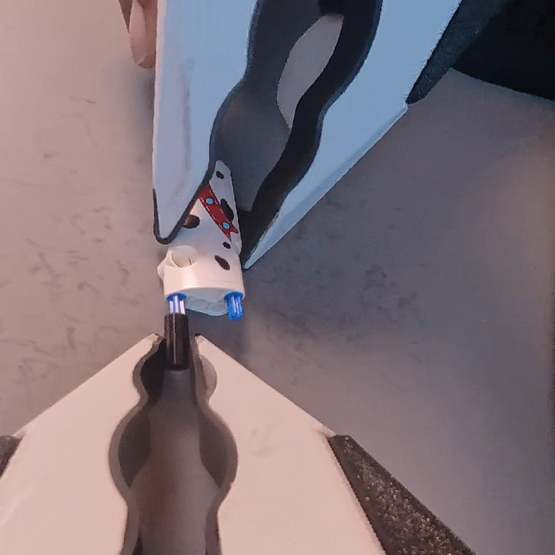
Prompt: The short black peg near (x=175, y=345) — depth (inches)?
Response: 5.6 in.

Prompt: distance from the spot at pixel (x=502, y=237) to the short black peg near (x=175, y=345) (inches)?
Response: 7.2 in.

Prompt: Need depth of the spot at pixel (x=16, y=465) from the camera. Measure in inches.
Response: 3.0 in.

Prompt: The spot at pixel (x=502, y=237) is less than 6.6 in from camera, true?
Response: No.

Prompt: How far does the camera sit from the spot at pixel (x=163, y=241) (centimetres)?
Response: 15.9 cm.

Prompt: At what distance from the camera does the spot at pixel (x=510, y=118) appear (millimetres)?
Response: 298 mm.

